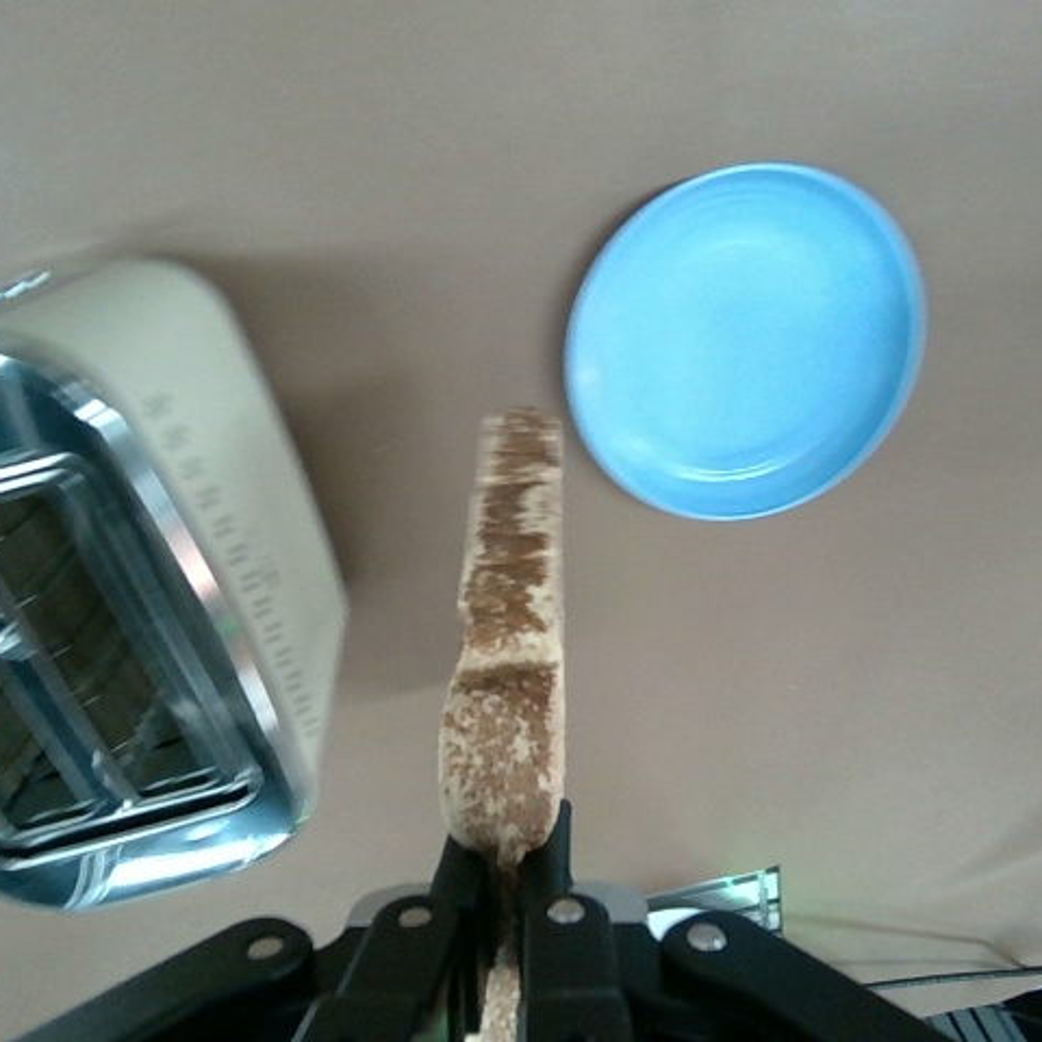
[INFO] the slice @ <509, 630> grasp width (cm): 1.7
[INFO] the blue plate @ <745, 337> real width (cm): 20.5
[INFO] real distance the blue plate @ <745, 337> to the slice @ <509, 630> (cm): 37.3
[INFO] the slice @ <509, 630> depth value (cm): 14.2
[INFO] the blue plate @ <745, 337> z-depth (cm): 47.6
